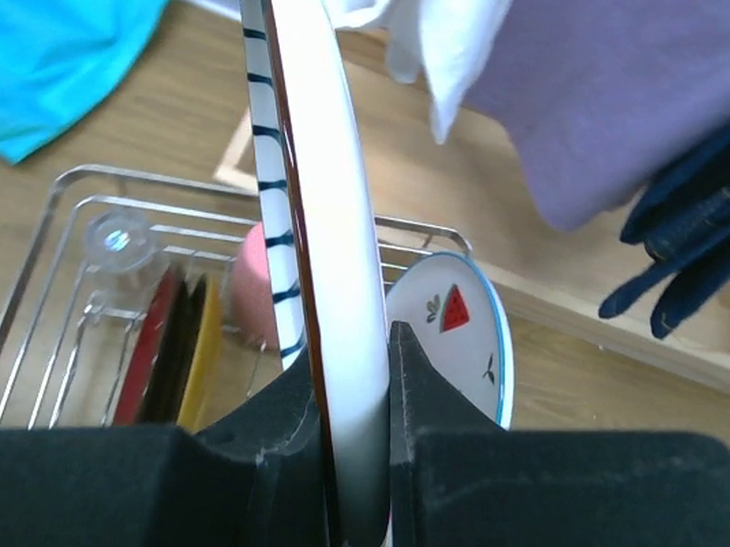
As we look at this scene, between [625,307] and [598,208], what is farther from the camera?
[598,208]

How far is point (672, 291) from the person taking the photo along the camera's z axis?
323 millimetres

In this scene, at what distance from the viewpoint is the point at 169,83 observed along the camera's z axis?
0.554 metres

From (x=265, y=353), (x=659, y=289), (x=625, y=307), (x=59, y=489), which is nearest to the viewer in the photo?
(x=59, y=489)

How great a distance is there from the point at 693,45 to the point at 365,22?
0.202m

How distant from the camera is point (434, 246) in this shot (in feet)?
1.565

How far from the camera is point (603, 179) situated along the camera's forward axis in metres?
0.386

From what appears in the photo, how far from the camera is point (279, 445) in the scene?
0.072 meters

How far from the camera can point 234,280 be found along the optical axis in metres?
0.386

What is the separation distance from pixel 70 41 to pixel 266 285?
0.362 m

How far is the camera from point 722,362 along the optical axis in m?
0.490

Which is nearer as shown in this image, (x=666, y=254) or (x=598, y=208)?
(x=666, y=254)

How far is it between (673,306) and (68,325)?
1.495 ft

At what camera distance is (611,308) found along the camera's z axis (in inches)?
14.18

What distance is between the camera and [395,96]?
0.593m

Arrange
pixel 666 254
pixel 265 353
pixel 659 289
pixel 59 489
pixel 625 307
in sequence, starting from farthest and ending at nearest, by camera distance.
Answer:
pixel 659 289 > pixel 265 353 > pixel 625 307 > pixel 666 254 > pixel 59 489

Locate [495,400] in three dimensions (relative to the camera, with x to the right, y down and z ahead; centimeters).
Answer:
(7.1, 6.9, 28.8)

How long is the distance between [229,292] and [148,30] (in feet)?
0.955

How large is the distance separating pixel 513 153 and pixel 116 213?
412 mm

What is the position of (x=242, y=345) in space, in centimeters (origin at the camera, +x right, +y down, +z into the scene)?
(-10.6, 6.3, 47.1)

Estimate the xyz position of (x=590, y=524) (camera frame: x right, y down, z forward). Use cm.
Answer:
(1.3, 1.5, 3.0)

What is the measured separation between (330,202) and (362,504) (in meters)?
0.052

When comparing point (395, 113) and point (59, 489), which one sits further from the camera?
point (395, 113)
